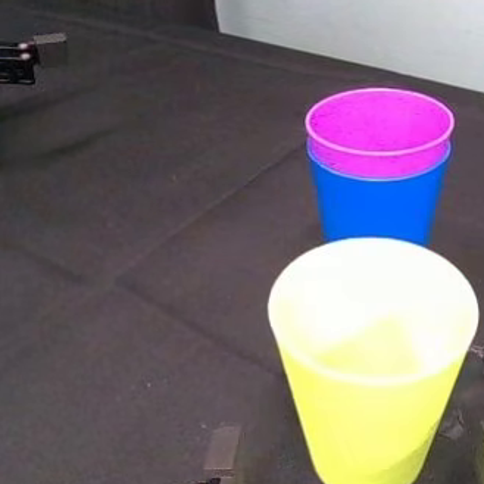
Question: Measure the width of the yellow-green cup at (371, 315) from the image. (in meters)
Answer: 0.057 metres.

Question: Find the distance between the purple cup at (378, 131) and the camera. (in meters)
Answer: 0.283 metres.

